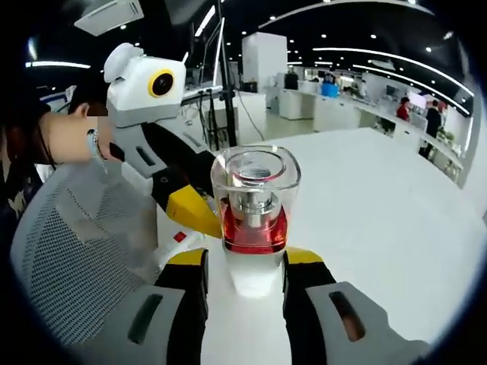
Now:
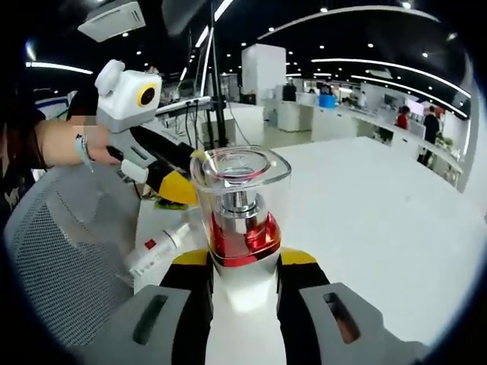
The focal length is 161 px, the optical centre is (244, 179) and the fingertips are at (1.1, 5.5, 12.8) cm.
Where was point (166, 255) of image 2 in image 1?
[195, 247]
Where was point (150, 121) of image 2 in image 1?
[170, 119]
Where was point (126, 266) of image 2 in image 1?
[154, 261]
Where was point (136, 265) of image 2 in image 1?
[164, 259]
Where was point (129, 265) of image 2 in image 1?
[157, 259]
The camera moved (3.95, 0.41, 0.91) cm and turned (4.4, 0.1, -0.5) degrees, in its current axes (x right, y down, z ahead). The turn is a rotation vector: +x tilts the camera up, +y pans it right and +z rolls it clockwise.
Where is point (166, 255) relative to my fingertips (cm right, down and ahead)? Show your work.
In image 1: (195, 247)
Lens distortion: too large to triangulate
Depth: about 19.7 cm
Right of the camera: about -11.4 cm
Down from the camera: about 11.2 cm
From the fingertips = (right, down, depth) - fingertips = (-11.4, 11.2, 19.7) - (1.1, 5.5, 12.8) = (-12.5, 5.7, 6.9) cm
Between the fingers? no
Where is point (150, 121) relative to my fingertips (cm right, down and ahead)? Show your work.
In image 1: (170, 119)
Lens distortion: too large to triangulate
Depth: about 18.3 cm
Right of the camera: about -13.0 cm
Down from the camera: about -8.1 cm
From the fingertips = (right, down, depth) - fingertips = (-13.0, -8.1, 18.3) - (1.1, 5.5, 12.8) = (-14.1, -13.6, 5.5) cm
Between the fingers? no
